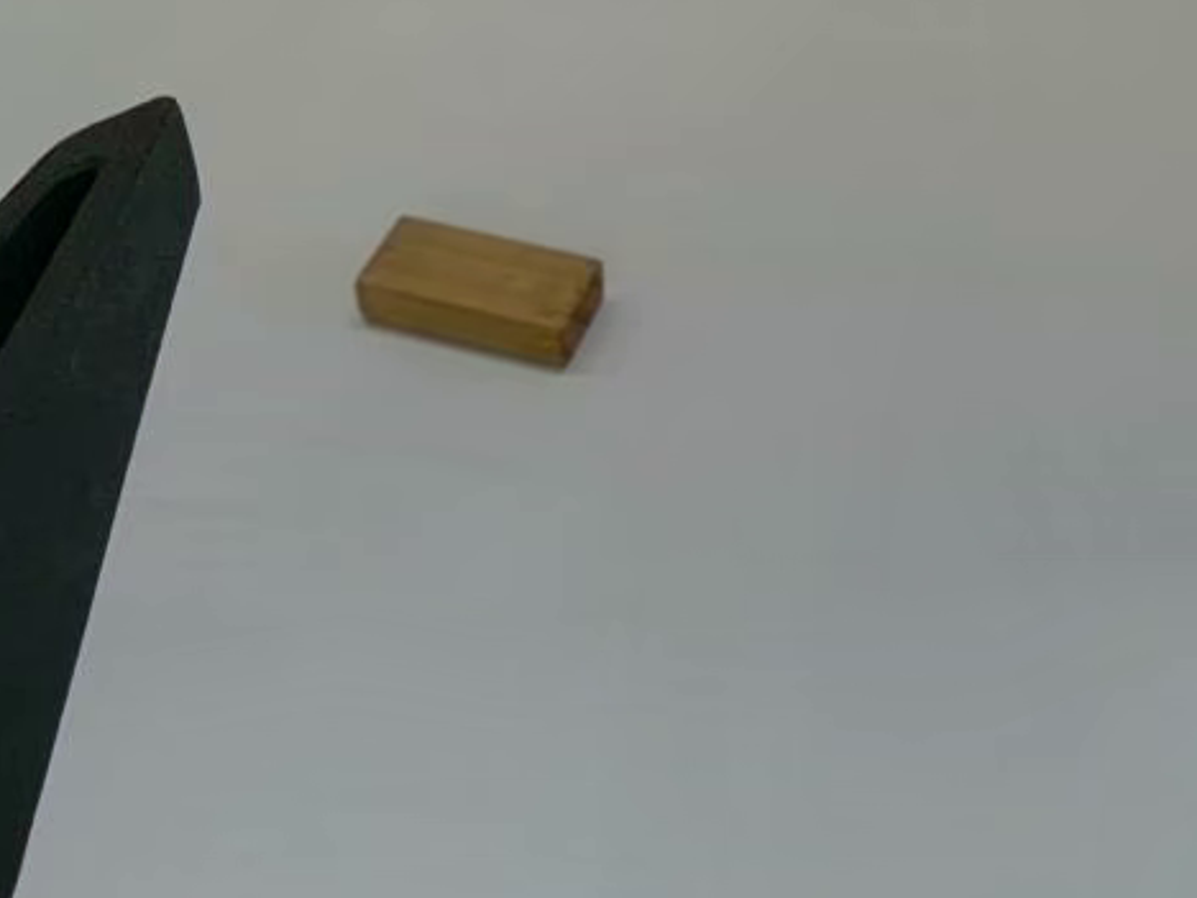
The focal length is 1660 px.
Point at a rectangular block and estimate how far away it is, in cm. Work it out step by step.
Pixel: (479, 290)
Edge pixels: (367, 263), (591, 317)
Apparent size = sqrt((591 - 367)**2 + (317 - 263)**2) = 230 px
True size ~ 5.8 cm
Distance = focal length * true size / apparent size = 1660 * 5.8 / 230 = 41.9 cm
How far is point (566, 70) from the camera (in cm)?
50.1
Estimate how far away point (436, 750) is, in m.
0.318
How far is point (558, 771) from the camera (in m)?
0.315
